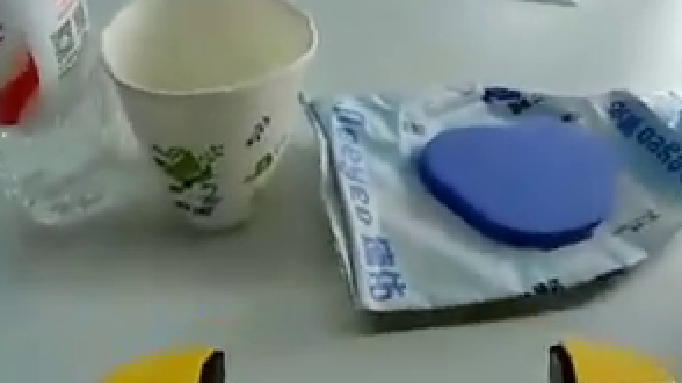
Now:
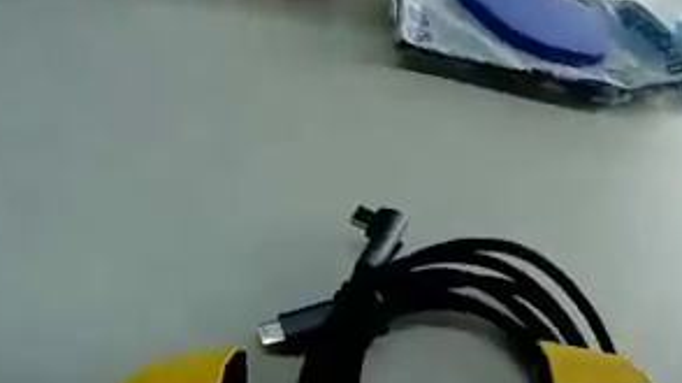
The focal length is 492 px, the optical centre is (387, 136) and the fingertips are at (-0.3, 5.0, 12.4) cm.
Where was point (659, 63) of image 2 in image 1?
[676, 194]
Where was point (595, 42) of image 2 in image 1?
[600, 195]
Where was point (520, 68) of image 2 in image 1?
[521, 291]
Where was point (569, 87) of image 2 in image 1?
[582, 289]
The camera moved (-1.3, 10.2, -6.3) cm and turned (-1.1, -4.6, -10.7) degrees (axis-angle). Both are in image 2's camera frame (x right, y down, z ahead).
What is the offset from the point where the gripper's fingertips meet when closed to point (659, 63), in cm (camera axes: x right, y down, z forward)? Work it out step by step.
Match in image 1: (676, 194)
Lens distortion: too large to triangulate
Depth: about 28.2 cm
Right of the camera: about 17.7 cm
Down from the camera: about -4.7 cm
Offset = (right, down, depth) - fingertips = (17.7, -4.7, 28.2) - (-0.3, 5.0, 12.4) = (18.0, -9.7, 15.8) cm
Between the fingers? no
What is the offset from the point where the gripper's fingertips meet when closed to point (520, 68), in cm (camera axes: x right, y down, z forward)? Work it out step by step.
Match in image 1: (521, 291)
Lens distortion: small
Without the rotation = (521, 291) rotated by (1.1, 4.6, 10.7) degrees = (532, 310)
Shift in y = 310 - 68 = 242 px
Pixels from centre = 310 - 136 = 174 px
Depth = (focal length * move down - pixels from centre * move ahead) / shift = (492 * 10.2 - 174 * (-6.3)) / 242 = (5018.4 - (-1096.2)) / 242 = 6114.6 / 242 = 25.3 cm
Right of the camera: about 7.1 cm
Down from the camera: about -3.6 cm
Offset = (right, down, depth) - fingertips = (7.1, -3.6, 25.3) - (-0.3, 5.0, 12.4) = (7.4, -8.6, 12.9) cm
Between the fingers? no
